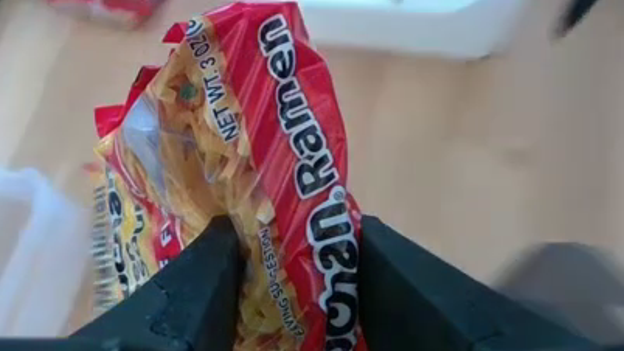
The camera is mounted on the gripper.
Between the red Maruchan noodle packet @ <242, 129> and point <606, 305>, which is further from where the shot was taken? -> Point <606, 305>.
